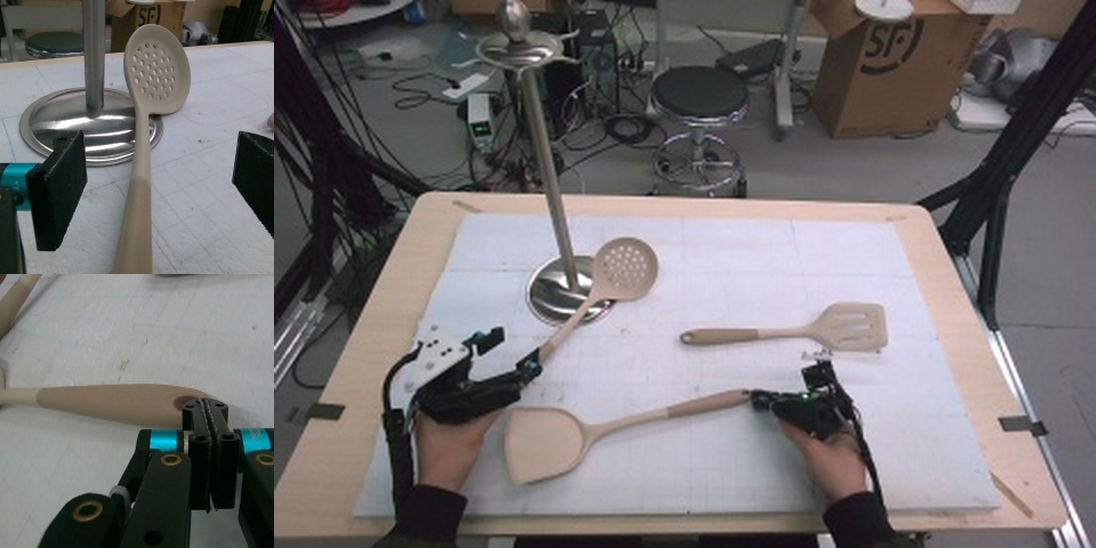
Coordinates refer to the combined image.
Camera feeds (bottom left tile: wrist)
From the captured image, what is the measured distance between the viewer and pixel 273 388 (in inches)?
3.78

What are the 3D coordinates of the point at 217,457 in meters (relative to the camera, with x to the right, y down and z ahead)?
(0.023, 0.013, 0.069)

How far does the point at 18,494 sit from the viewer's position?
0.610 ft

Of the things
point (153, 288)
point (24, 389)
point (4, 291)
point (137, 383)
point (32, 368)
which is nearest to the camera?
point (137, 383)

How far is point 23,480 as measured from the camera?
0.189 m

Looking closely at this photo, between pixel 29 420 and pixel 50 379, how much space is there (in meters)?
0.038

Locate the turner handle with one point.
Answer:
(124, 398)

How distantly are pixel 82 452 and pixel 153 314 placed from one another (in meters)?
0.100

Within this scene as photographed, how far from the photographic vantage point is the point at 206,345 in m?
0.127

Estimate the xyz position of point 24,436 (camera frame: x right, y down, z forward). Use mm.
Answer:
(-87, 20, 212)

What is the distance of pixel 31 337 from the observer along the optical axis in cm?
28.5

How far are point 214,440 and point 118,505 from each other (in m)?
0.033

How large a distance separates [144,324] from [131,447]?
0.278ft

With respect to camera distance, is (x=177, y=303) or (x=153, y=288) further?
(x=153, y=288)

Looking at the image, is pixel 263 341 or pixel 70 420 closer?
pixel 263 341

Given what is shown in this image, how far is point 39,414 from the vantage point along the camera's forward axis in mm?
210

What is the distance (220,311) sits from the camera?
0.129 m

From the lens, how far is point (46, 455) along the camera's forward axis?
0.183 meters
